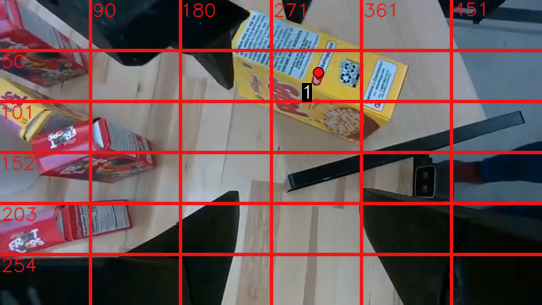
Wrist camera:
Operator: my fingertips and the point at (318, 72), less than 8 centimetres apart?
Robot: No.
